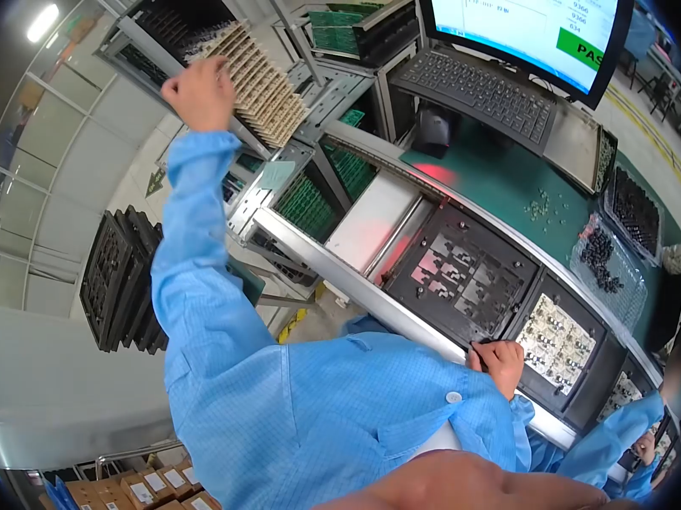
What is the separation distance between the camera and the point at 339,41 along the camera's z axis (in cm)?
67.1

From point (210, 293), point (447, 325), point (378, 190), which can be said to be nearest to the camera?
point (210, 293)

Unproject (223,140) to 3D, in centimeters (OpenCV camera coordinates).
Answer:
(-16.3, -16.2, 31.7)

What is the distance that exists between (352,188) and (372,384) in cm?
89.2

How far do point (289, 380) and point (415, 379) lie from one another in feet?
0.474

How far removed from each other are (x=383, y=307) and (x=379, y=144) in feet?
1.220

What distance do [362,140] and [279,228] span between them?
0.943 feet

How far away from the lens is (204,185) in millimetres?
323

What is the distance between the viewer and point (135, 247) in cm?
42.0

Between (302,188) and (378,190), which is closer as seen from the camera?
(378,190)

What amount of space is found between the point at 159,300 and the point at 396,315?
40.5 cm

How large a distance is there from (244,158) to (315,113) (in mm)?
267

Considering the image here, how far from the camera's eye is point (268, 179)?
0.681 metres

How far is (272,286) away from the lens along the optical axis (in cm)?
135.0

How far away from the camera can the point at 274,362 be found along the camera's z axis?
0.248 m

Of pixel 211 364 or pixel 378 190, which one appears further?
pixel 378 190

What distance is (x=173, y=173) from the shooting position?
32.4cm

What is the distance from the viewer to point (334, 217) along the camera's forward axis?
108.1 cm

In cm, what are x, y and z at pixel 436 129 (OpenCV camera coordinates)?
(18.3, -23.7, 43.1)

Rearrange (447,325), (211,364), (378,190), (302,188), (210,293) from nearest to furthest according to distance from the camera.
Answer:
1. (211,364)
2. (210,293)
3. (447,325)
4. (378,190)
5. (302,188)

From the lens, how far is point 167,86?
0.265m

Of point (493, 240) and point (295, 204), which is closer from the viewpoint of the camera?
point (493, 240)

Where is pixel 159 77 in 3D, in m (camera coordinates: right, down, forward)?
(-0.443, -0.442, 0.414)
